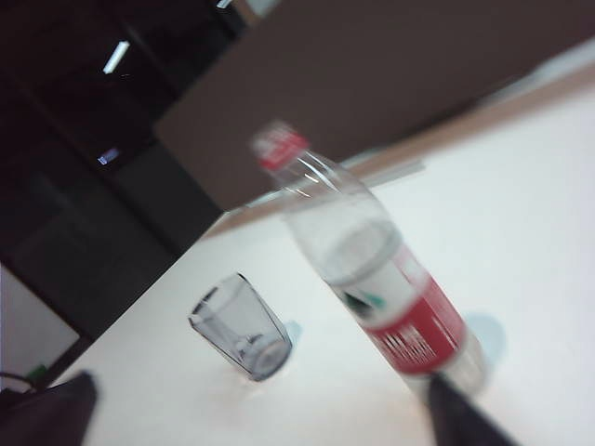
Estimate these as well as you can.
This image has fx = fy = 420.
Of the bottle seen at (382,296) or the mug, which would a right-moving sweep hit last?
The bottle.
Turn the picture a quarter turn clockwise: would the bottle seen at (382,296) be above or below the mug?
Below.
